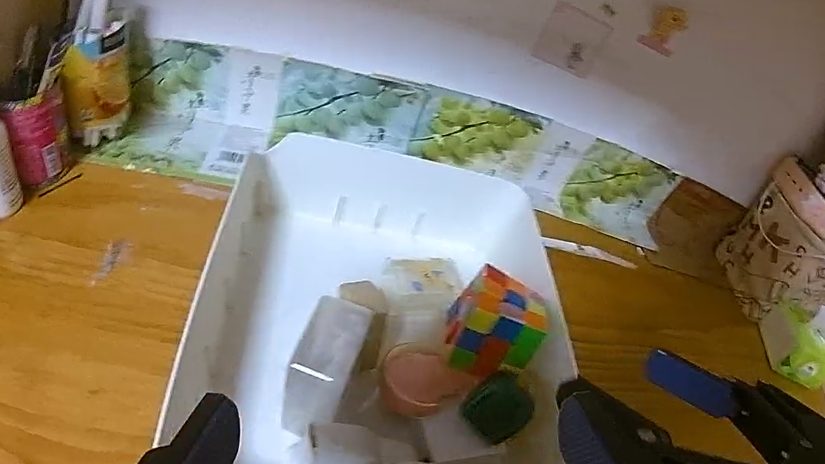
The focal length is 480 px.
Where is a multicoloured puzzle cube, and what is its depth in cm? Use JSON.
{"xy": [497, 321], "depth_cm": 30.7}
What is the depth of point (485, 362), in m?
0.33
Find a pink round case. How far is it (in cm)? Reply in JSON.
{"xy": [416, 379], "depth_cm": 31.4}
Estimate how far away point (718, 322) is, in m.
0.54
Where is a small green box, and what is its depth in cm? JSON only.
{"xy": [499, 410], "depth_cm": 28.8}
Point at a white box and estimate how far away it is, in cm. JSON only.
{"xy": [327, 367], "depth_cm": 24.7}
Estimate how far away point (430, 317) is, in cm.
38.3
